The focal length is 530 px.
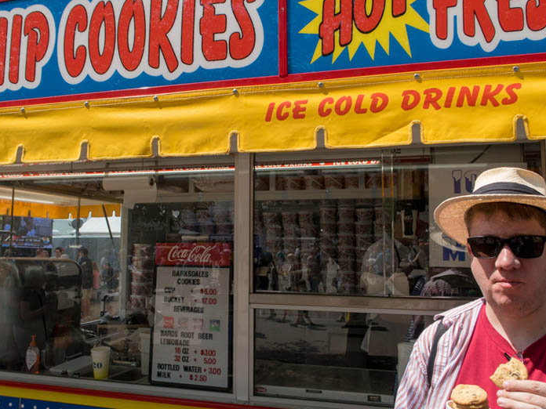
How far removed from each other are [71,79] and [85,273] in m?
1.68

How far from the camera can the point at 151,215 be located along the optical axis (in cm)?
400

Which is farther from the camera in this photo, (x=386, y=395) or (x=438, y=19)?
(x=386, y=395)

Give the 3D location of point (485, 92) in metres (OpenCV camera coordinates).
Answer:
(0.92, -0.49, 2.34)

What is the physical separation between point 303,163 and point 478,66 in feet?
4.52

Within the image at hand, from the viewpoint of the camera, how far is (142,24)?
122 inches

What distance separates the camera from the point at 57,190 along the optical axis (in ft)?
14.4

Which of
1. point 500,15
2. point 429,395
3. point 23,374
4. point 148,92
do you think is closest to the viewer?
point 429,395

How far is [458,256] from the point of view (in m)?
3.22

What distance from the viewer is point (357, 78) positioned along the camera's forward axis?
2562 millimetres

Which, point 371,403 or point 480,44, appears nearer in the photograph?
point 480,44

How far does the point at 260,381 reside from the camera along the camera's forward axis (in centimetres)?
321

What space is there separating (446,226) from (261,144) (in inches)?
38.5

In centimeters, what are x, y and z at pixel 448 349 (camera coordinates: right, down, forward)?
(54, 45, 167)

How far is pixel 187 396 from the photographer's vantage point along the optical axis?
324cm

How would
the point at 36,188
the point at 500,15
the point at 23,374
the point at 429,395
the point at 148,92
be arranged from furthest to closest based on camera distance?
the point at 36,188 → the point at 23,374 → the point at 148,92 → the point at 500,15 → the point at 429,395

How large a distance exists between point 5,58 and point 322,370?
290 centimetres

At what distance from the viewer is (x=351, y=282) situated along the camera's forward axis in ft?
11.1

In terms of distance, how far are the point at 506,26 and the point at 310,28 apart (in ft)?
3.11

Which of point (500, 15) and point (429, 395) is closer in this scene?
point (429, 395)

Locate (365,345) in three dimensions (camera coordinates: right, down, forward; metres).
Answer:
(0.58, 0.89, 3.38)

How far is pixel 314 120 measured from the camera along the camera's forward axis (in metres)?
2.55

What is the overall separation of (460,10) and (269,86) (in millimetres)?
998
